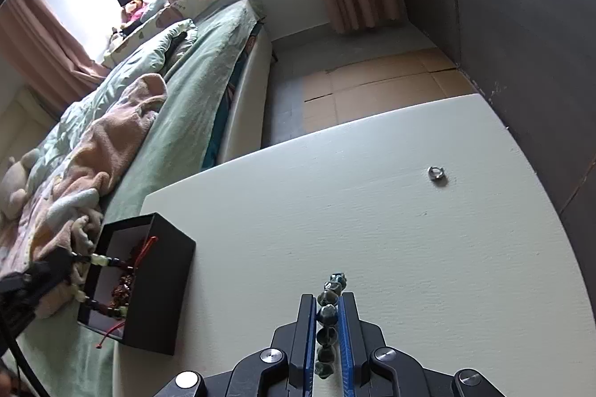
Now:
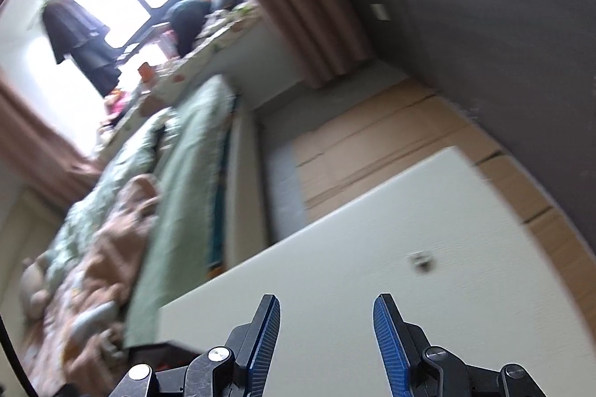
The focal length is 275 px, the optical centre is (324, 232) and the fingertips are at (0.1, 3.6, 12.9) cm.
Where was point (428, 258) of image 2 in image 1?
[441, 174]
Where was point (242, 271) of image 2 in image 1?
[244, 162]
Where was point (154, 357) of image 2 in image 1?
[131, 238]
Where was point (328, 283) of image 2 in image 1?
[333, 182]
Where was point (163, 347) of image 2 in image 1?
[143, 224]
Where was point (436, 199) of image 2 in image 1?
[455, 129]
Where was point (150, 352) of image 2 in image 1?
[129, 231]
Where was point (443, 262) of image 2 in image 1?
[457, 181]
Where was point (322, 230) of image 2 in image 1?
[332, 136]
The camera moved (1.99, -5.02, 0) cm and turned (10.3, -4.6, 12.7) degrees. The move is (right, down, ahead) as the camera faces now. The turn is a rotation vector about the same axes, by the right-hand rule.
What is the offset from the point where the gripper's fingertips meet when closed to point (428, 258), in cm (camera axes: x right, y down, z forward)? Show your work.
Same point in image 1: (441, 174)
Lens distortion: too large to triangulate
Estimated depth ≈ 20.0 cm
Right of the camera ≈ 7.9 cm
Down from the camera ≈ 2.0 cm
Offset = (right, down, depth) - fingertips = (7.9, 2.0, 20.0) - (0.1, 3.6, 12.9) = (7.8, -1.6, 7.1) cm
If I closed now, would that point be between the fingertips? no
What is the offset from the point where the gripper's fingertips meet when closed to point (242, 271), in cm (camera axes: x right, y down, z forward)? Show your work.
Same point in image 1: (244, 162)
Lens distortion: too large to triangulate
Estimated depth ≈ 29.7 cm
Right of the camera ≈ -9.2 cm
Down from the camera ≈ 4.4 cm
Offset = (right, down, depth) - fingertips = (-9.2, 4.4, 29.7) - (0.1, 3.6, 12.9) = (-9.3, 0.8, 16.8) cm
If I closed now, would that point be between the fingertips? no
